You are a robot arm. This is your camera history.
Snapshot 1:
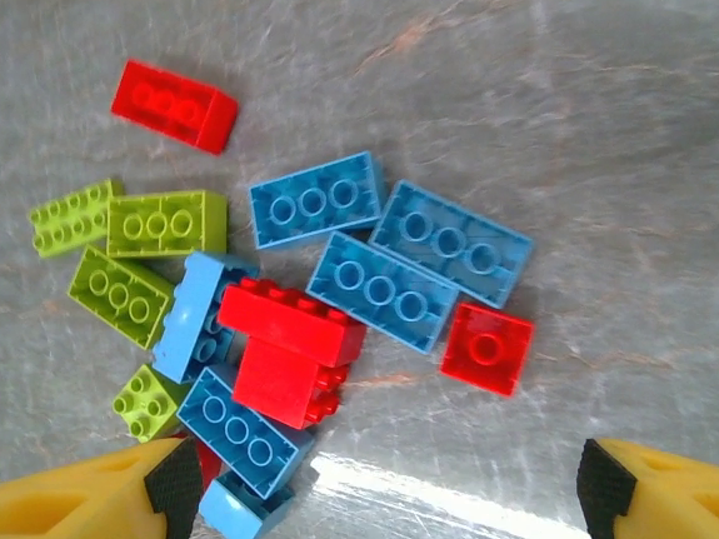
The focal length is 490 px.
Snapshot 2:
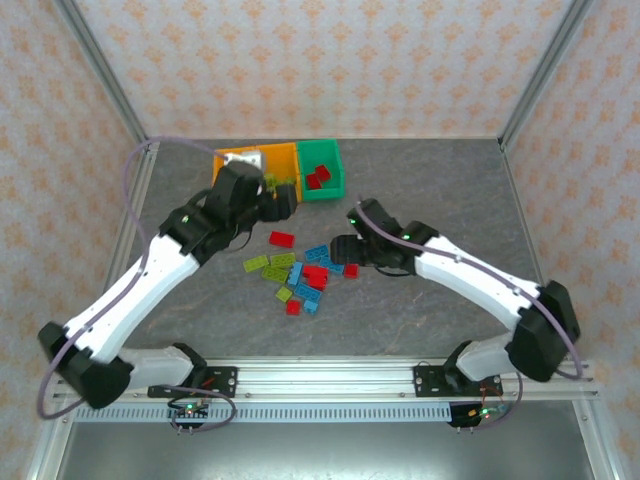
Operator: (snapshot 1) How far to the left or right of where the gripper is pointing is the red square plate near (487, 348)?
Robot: Should be 42 millimeters to the right.
